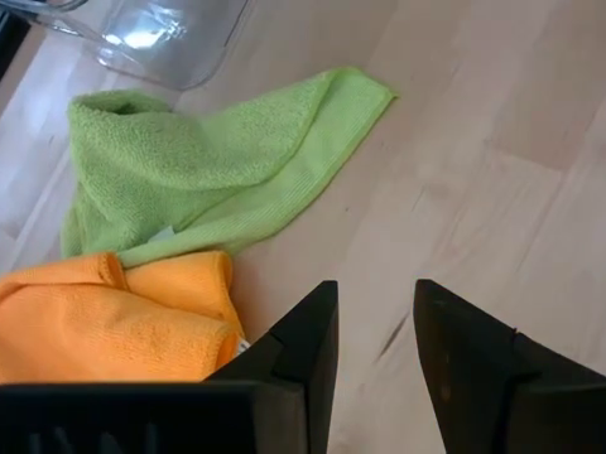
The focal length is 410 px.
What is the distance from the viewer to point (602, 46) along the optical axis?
217 millimetres

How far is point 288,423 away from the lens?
53 mm

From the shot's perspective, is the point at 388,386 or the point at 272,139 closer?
the point at 388,386

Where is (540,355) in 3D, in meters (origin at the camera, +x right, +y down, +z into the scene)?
(0.038, 0.021, 0.062)

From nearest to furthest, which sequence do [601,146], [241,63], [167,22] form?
[601,146], [241,63], [167,22]

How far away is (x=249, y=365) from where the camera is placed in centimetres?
6.3

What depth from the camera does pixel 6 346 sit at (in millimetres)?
271

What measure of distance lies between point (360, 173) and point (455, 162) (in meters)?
0.059

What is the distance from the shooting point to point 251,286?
0.274 meters

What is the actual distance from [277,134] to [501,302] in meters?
0.180

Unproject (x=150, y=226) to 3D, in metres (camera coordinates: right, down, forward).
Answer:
(-0.107, 0.000, 0.296)

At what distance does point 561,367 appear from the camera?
0.058m

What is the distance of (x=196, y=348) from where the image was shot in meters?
0.226

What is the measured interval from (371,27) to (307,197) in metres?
0.129

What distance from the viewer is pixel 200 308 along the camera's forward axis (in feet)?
0.836

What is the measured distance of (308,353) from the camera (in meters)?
0.068

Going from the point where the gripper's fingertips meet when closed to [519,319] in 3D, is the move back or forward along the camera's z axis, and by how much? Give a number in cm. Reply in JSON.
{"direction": "forward", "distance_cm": 9.7}

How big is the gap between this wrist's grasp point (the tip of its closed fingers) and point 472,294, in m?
0.133

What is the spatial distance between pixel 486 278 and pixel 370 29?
0.186 meters

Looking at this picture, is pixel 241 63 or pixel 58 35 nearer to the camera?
pixel 241 63

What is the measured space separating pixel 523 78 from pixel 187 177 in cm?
21.8

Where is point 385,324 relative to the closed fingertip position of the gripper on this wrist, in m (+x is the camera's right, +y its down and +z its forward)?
(0.030, 0.036, 0.125)

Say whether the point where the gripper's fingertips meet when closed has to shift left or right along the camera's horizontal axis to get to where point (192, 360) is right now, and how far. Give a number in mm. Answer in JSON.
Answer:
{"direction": "left", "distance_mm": 78}

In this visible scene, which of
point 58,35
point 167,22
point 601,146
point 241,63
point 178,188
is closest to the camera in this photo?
point 601,146

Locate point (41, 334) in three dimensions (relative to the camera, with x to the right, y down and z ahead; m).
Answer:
(-0.165, 0.068, 0.268)

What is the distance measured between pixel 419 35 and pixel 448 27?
0.019m

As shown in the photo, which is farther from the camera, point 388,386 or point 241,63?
point 241,63
